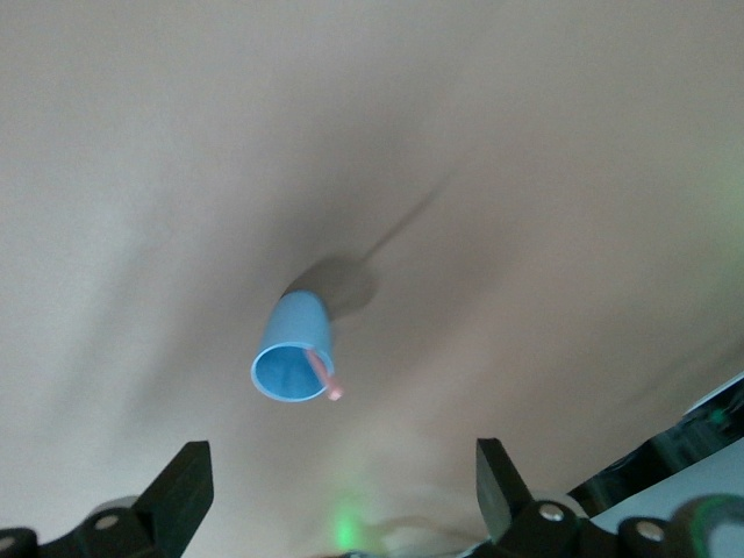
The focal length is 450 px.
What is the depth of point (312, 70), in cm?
37.9
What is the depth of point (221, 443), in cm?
64.3
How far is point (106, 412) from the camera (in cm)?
59.2
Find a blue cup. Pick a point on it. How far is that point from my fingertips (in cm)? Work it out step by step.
Where the fingertips would meet: at (345, 444), depth ≈ 16.4 cm
Blue cup: at (298, 326), depth ≈ 43.2 cm
Ahead = object depth - fingertip depth = 43.2 - 16.4 = 26.8 cm
Right of the fingertips ≈ -6.3 cm
Down from the fingertips ≈ -1.6 cm
Total distance = √(ahead² + right² + down²) = √(26.8² + (-6.3)² + (-1.6)²) = 27.6 cm
